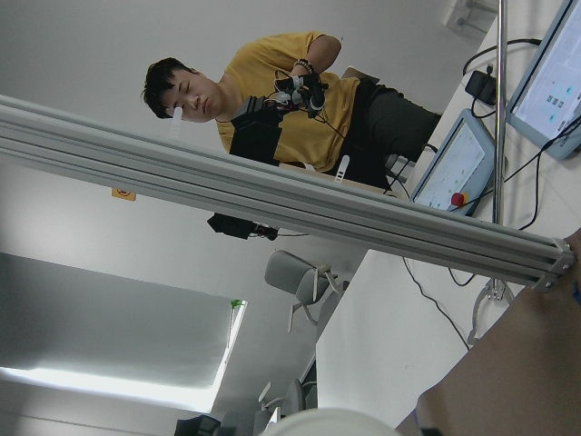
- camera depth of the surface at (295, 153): 5.4 ft.
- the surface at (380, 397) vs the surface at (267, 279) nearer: The surface at (380, 397).
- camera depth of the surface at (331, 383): 4.9 ft.
